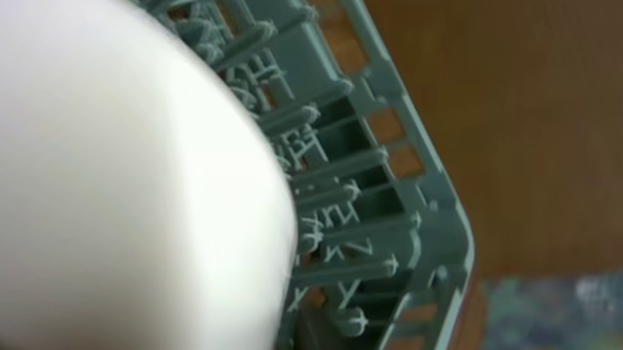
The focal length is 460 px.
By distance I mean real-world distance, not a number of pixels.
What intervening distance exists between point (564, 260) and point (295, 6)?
0.43m

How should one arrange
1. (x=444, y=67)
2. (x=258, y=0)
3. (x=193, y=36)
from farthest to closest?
1. (x=444, y=67)
2. (x=258, y=0)
3. (x=193, y=36)

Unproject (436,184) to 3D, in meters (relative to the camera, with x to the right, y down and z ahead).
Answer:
(0.091, 0.007, 0.359)

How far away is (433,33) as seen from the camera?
48.9cm

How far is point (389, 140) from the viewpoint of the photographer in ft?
1.17

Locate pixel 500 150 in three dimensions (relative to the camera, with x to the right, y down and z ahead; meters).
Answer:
(0.201, -0.027, 0.524)

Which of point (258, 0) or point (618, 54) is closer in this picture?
point (258, 0)

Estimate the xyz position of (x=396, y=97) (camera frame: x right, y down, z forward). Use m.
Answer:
(0.060, -0.057, 0.341)

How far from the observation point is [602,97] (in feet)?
1.51

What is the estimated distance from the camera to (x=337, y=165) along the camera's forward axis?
340 mm

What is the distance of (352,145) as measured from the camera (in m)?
0.37

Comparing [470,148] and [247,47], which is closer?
[247,47]

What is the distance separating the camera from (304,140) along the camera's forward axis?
0.37m

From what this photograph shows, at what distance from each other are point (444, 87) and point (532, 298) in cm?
29.5

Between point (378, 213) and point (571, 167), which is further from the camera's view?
point (571, 167)

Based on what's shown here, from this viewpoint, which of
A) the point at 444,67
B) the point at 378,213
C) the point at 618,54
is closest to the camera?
the point at 378,213

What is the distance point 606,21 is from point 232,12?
32.5cm

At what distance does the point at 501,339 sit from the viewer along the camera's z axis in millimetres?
663

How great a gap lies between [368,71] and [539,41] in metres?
0.21

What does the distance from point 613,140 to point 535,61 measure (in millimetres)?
106

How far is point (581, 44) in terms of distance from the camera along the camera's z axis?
44.3 cm

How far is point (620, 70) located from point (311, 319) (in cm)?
46.6

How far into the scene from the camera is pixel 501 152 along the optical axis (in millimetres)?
525
